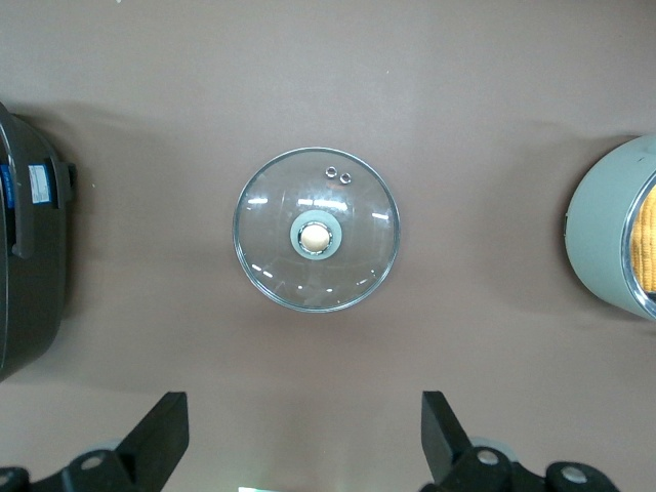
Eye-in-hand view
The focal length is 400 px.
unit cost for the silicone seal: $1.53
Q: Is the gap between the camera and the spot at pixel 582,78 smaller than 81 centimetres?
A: Yes
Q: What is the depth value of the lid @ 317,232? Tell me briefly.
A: About 56.1 centimetres.
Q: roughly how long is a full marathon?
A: about 42.2 km
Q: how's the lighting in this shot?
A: Fairly even, with soft shadows and some bright reflections on the glass.
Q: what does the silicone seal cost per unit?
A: $1.53
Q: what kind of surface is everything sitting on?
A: A plain, smooth grey-beige surface, probably a tabletop.
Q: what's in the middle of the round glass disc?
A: a pale knob with a light green ring around it
